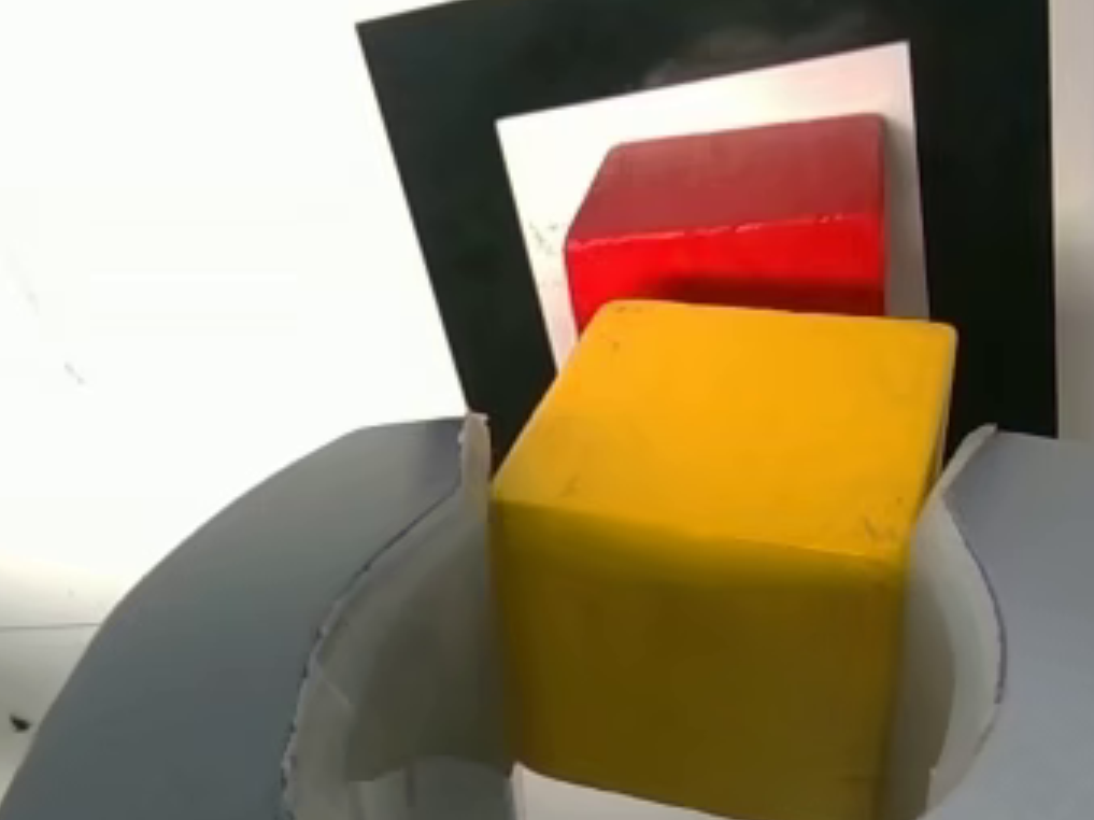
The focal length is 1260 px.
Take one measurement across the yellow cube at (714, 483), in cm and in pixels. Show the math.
True span ≈ 5.4 cm
Endpoints: (664, 803), (743, 308)
Span in the image = sqrt((743 - 664)^2 + (803 - 308)^2) = 501 px
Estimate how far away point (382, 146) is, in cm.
20.2
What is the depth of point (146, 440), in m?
0.25
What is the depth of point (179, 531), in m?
0.26
